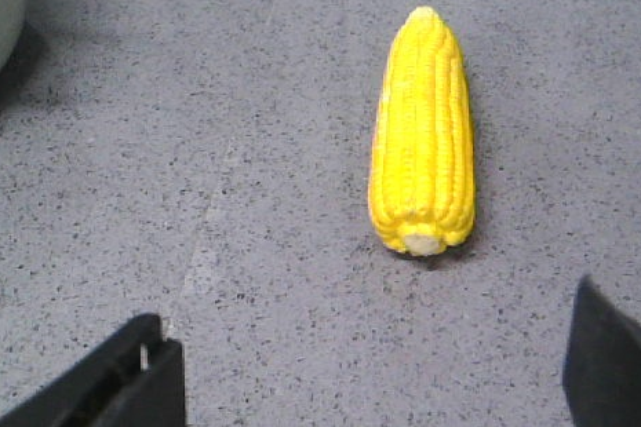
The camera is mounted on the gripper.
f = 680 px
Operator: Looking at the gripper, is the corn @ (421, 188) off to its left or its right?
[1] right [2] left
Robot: [1]
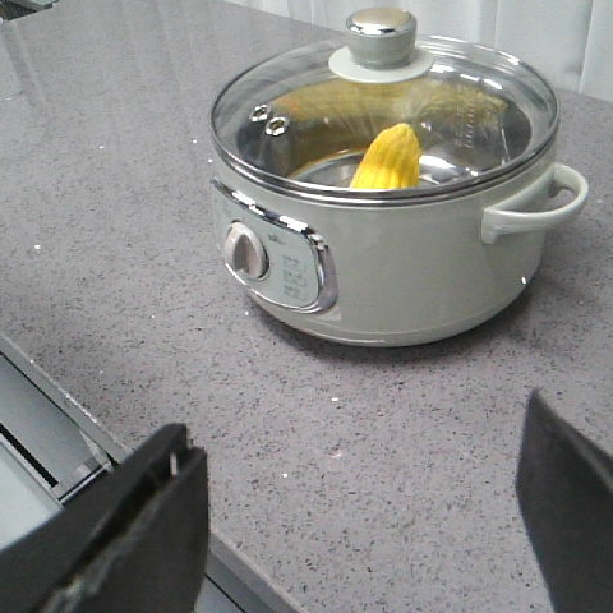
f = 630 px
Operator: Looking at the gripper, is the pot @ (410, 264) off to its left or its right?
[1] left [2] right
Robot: [2]
